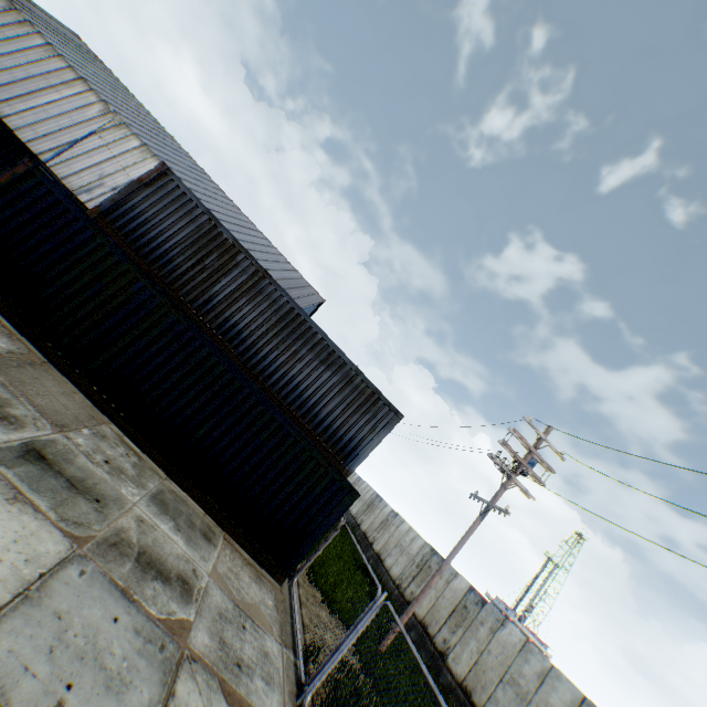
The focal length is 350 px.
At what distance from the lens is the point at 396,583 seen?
1998 centimetres

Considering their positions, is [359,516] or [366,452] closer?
[366,452]

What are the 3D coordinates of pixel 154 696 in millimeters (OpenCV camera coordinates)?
(-2240, 3853, 3971)

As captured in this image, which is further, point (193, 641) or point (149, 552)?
point (149, 552)

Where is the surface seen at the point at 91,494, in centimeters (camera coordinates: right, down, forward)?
(-435, 233, 586)

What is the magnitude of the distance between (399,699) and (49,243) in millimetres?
14915

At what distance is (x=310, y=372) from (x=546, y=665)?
12339 mm

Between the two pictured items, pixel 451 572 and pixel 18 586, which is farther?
pixel 451 572

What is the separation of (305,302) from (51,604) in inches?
1529

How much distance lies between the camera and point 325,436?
40.4ft

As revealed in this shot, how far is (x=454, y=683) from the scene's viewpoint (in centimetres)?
1324

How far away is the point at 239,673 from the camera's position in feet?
17.6

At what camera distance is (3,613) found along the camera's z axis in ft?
11.2

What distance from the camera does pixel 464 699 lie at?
41.1 feet

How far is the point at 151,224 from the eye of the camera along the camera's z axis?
11812 millimetres

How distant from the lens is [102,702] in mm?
3490

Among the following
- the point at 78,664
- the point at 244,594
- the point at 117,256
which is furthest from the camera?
the point at 117,256

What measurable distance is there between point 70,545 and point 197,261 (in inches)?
370

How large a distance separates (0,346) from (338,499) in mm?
8357

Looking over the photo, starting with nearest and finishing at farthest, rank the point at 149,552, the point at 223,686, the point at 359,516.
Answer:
the point at 223,686 → the point at 149,552 → the point at 359,516

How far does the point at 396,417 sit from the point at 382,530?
1634 cm

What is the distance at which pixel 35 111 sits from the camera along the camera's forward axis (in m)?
33.3

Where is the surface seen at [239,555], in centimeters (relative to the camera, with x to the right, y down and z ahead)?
(-277, 488, 856)
